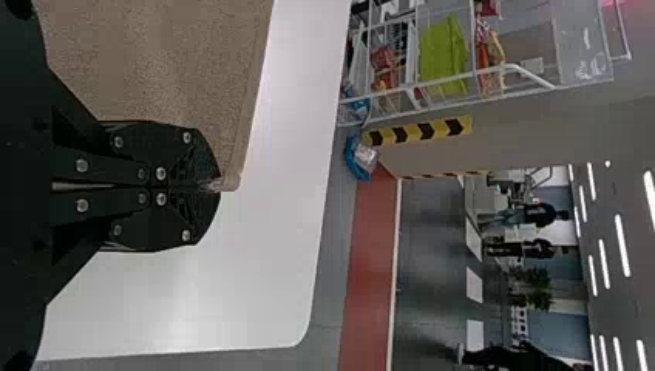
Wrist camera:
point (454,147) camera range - 249cm
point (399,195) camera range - 332cm
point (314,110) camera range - 55cm
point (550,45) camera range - 210cm
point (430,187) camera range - 436cm
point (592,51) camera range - 152cm
